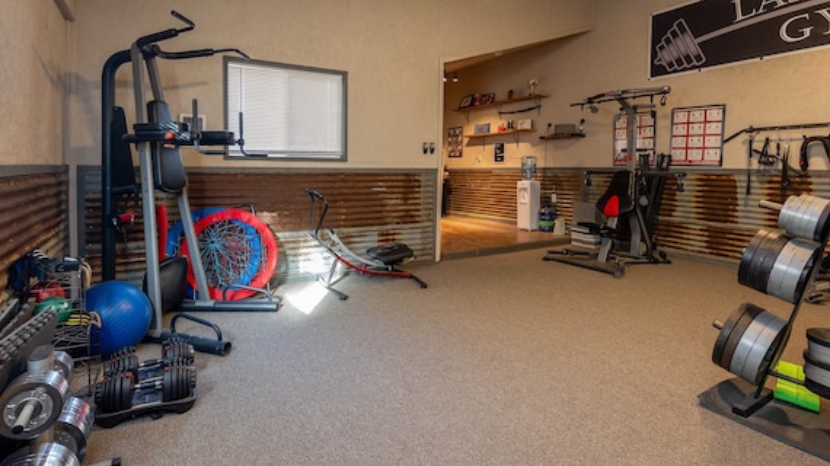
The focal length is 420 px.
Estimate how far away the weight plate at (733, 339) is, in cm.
210.2
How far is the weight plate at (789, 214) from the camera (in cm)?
201.6
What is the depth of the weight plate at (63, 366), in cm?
150.4
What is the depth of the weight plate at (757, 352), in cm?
200.8
